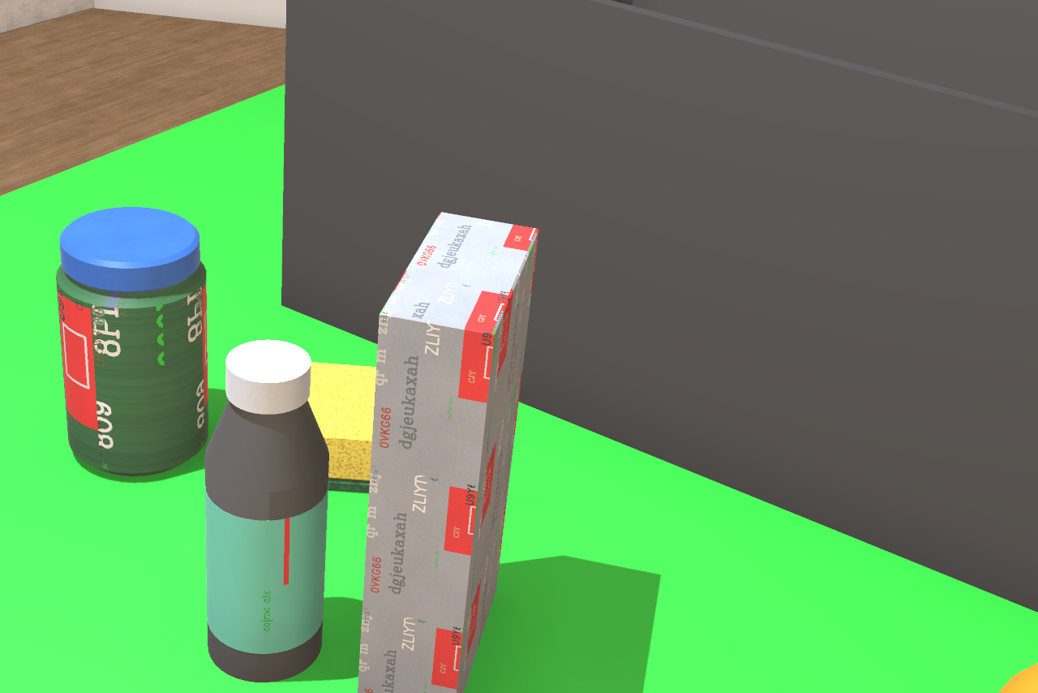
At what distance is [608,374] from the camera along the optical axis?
0.695 meters

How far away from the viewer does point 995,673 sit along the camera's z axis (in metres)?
0.584

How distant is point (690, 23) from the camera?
0.604 m

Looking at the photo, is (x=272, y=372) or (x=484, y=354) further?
(x=272, y=372)

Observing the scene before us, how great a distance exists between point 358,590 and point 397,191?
22.8 cm

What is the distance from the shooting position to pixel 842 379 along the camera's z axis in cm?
62.8

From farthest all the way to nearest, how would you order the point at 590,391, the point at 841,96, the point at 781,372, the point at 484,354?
the point at 590,391 > the point at 781,372 > the point at 841,96 > the point at 484,354

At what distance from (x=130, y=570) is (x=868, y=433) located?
0.334 m

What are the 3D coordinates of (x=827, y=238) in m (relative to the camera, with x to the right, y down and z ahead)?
(0.136, -0.048, 0.605)

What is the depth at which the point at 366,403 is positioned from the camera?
65.7 cm

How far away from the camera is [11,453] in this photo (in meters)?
0.648

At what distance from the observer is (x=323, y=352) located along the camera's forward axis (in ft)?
2.482

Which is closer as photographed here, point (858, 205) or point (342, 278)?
point (858, 205)

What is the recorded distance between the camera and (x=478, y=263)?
0.480 m

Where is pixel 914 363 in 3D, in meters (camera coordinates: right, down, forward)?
(0.175, 0.007, 0.606)

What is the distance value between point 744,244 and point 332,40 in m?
0.239

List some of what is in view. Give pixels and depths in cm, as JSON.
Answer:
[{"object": "box", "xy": [443, 452], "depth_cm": 46.4}, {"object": "jar", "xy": [134, 339], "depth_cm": 59.9}]

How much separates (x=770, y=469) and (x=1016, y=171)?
191 millimetres
